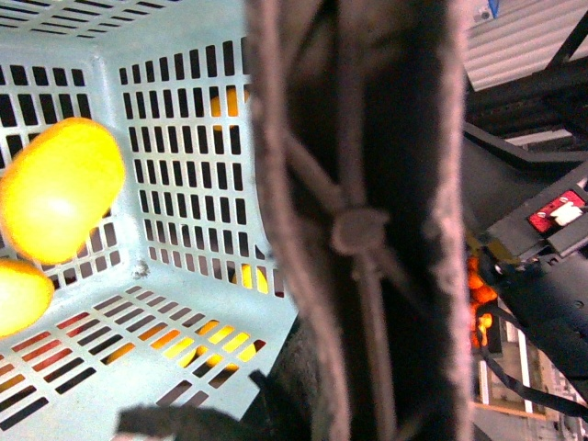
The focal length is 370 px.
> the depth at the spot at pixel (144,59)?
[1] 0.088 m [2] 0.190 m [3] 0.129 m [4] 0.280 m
[4]
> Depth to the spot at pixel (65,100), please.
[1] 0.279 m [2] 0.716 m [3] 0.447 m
[1]
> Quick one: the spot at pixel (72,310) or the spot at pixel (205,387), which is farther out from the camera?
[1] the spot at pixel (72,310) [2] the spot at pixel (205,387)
[1]
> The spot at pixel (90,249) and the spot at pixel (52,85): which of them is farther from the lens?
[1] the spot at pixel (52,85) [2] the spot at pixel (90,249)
[2]
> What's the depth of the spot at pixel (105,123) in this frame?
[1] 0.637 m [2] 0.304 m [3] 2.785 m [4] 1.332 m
[2]
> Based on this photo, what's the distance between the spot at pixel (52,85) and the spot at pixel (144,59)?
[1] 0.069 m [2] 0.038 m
[1]
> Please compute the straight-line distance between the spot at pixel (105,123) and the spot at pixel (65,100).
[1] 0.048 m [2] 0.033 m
[2]
